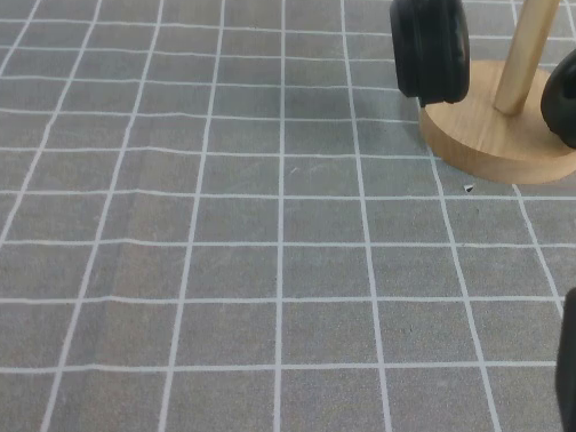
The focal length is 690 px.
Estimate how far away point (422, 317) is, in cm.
34.8
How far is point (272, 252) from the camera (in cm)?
37.3
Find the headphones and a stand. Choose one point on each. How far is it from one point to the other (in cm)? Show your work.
Headphones: pixel (433, 38), depth: about 36.6 cm
Stand: pixel (485, 133), depth: about 43.9 cm
Gap across the image: about 6.0 cm
Depth gap = 43.9 - 36.6 = 7.3 cm
Distance = sqrt(gap across the image^2 + depth gap^2) = sqrt(6.0^2 + 7.3^2) = 9.4 cm
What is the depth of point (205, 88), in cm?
48.7
